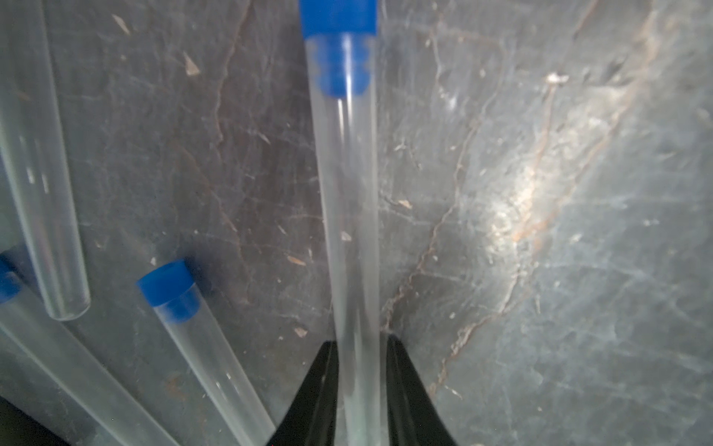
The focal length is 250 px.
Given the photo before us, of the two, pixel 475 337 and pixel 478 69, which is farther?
pixel 475 337

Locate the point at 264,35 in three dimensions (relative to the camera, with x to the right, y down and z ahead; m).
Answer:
(-0.027, -0.047, 0.069)

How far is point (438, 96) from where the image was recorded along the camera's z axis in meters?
0.066

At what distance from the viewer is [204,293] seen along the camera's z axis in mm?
106

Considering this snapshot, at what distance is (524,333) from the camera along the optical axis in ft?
0.272

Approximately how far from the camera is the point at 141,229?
3.96 inches

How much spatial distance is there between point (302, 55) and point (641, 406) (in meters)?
0.151

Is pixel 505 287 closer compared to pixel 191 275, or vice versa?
pixel 505 287

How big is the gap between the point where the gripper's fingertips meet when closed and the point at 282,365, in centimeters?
3.9

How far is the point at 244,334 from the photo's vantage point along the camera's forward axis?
0.357 ft

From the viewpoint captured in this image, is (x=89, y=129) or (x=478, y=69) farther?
(x=89, y=129)

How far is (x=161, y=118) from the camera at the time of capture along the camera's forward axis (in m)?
0.083

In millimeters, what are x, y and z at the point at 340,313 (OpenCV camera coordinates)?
(-7, 33, 90)

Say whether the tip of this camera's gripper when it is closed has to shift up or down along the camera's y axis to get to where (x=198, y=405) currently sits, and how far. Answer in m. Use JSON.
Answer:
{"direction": "down", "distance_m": 0.044}

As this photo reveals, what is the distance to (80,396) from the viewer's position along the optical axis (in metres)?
0.139

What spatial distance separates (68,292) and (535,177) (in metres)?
0.201

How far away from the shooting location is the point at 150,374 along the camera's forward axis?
0.132 meters

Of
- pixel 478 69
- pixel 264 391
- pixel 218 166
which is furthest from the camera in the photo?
pixel 264 391

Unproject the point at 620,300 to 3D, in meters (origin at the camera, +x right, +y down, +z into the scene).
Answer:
(0.077, 0.023, 0.074)

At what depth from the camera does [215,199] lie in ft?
0.293

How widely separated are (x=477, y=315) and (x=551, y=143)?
0.176 feet

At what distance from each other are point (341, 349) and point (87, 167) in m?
0.117

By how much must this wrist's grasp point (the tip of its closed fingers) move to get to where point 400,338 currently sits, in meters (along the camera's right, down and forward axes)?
(0.015, -0.008, -0.002)

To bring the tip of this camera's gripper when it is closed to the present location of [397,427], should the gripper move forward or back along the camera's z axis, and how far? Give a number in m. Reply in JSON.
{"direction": "back", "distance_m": 0.024}

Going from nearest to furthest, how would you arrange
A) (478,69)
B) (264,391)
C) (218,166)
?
(478,69)
(218,166)
(264,391)

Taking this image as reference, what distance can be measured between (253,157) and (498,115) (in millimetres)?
73
